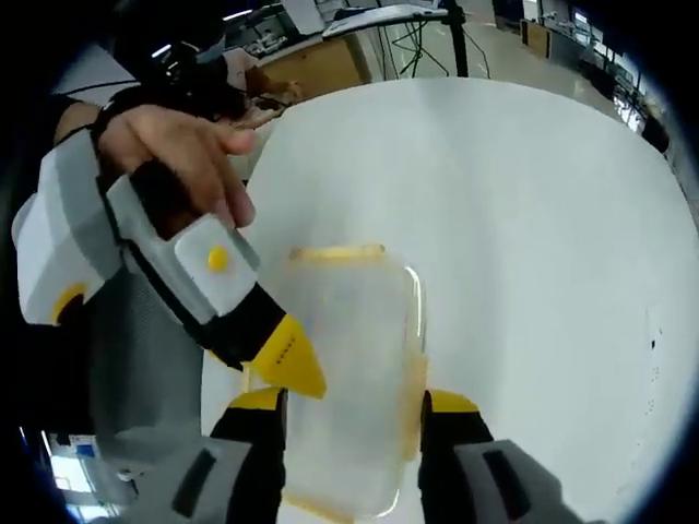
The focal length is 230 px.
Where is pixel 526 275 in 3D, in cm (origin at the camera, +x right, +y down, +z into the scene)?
(16.0, -0.5, 16.3)

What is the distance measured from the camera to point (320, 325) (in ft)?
0.693

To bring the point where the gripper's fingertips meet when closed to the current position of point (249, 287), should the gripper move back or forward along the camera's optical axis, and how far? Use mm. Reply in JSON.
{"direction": "back", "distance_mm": 50}

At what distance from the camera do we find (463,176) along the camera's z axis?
21.2cm

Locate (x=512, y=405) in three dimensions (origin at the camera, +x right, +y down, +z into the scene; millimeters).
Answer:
(136, 104, 135)

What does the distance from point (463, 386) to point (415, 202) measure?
0.588 feet

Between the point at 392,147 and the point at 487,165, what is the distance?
0.395 ft

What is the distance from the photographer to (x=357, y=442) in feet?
0.544

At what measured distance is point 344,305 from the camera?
0.210m

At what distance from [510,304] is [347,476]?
0.698 feet

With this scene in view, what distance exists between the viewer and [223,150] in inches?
3.42

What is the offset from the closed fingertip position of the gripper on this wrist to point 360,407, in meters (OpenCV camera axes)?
(-0.001, 0.053, 0.048)

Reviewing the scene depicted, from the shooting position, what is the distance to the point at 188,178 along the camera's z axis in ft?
0.202

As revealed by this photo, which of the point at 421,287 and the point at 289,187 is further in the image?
the point at 289,187

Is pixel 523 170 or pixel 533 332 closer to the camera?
pixel 533 332

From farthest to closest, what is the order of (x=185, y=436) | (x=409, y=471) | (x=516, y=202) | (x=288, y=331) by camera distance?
(x=185, y=436) > (x=516, y=202) > (x=409, y=471) > (x=288, y=331)

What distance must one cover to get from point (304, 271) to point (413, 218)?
0.123m

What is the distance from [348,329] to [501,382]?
14.3cm

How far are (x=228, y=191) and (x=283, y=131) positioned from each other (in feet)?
1.196

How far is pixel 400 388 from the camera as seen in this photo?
0.564 feet

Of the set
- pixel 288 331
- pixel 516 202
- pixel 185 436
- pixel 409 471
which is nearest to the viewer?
pixel 288 331

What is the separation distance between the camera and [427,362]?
0.171 m

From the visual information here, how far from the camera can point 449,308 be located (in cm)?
18.0

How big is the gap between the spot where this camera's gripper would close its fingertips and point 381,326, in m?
0.070

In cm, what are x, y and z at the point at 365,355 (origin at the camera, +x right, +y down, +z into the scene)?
(1.4, 6.4, 19.0)

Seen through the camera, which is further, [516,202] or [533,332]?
[516,202]

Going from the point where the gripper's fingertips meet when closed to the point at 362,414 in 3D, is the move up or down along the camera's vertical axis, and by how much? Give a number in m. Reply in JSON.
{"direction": "down", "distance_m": 0.059}
